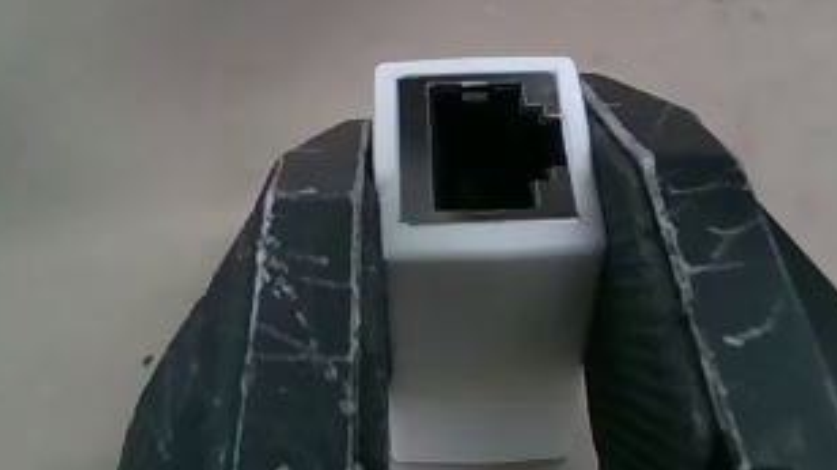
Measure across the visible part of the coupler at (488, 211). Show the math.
Actual size ≈ 3.6 cm
Endpoints: (479, 57), (505, 463)
Apparent size = √((505 - 479)² + (463 - 57)²) = 407 px
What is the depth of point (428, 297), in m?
0.082
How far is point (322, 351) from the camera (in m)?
0.065
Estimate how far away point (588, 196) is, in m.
0.083
